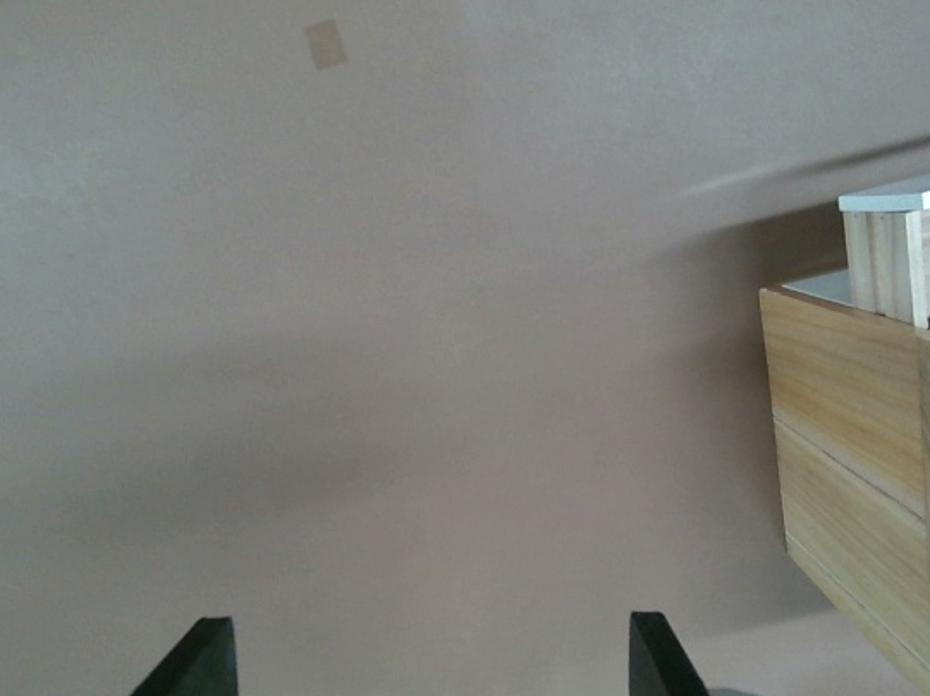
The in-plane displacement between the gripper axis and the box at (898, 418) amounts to 0.258 m to the right and 0.017 m up.
